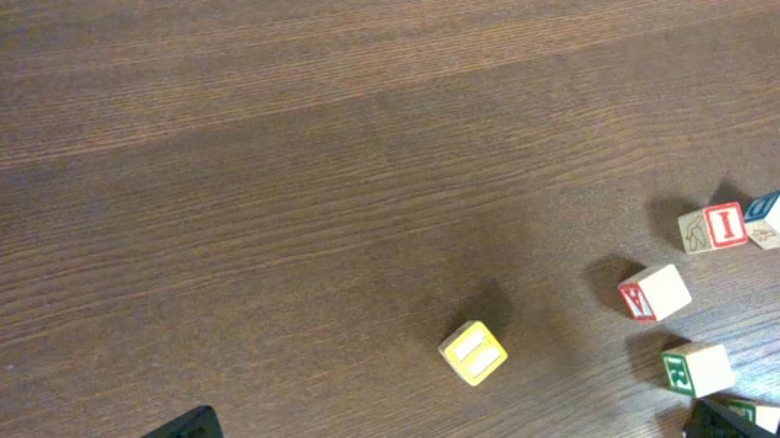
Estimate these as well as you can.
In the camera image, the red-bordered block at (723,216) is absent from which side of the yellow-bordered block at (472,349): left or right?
left
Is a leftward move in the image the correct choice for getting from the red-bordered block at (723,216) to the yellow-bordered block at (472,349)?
yes
